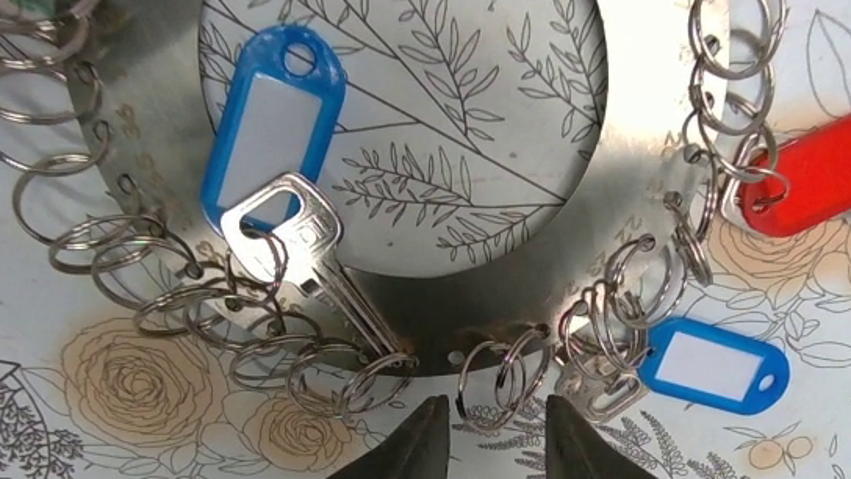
Input: If something were placed exactly halfway between the silver key at pixel (310, 237) and the blue-tagged key at pixel (704, 363), would it appear to the right of the silver key at pixel (310, 237)?
Output: Yes.
Input: If the camera image were accidentally flipped horizontally once, which side of the gripper would the blue-tagged key at pixel (704, 363) be on, left or right?
Output: Left.
Input: After mirroring the image top-to-bottom, which would appear higher, the silver key at pixel (310, 237) or the blue-tagged key at pixel (704, 363)?
Output: The blue-tagged key.
